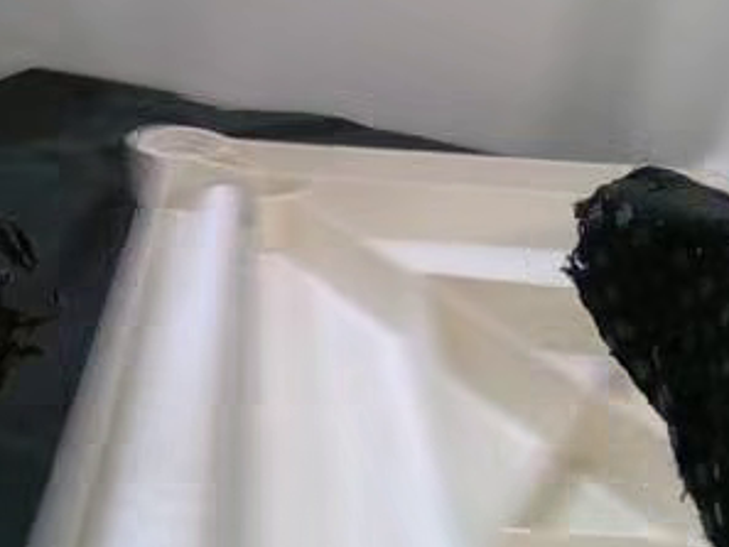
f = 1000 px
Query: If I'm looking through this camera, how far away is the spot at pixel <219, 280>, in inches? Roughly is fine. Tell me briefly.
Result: Relative to the camera, the spot at pixel <219, 280> sits at a depth of 14 in.
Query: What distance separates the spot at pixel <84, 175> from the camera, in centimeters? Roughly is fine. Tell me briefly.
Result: The distance between the lens and the spot at pixel <84, 175> is 55 cm.
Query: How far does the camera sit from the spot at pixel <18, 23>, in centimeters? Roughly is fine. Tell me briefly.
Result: Measured from the camera, the spot at pixel <18, 23> is 81 cm away.
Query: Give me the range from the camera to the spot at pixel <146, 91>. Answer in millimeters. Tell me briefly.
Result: The spot at pixel <146, 91> lies at roughly 742 mm from the camera.
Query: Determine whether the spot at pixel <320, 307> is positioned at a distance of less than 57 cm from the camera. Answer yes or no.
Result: yes
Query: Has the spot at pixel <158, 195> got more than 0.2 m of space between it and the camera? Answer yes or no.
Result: yes
